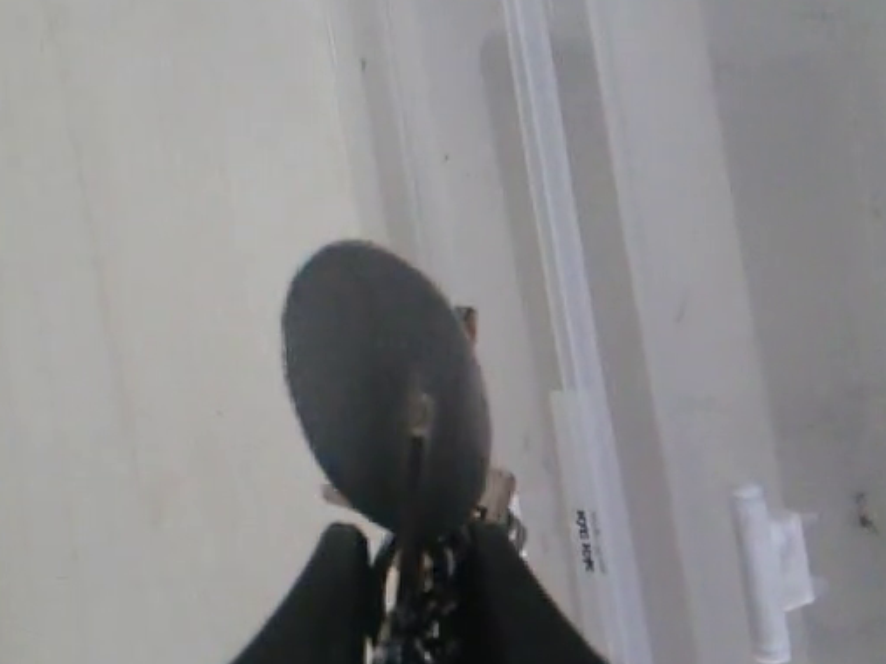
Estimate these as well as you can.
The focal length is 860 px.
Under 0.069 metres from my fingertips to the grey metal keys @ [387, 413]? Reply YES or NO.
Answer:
YES
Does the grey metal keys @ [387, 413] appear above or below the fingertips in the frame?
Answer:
above
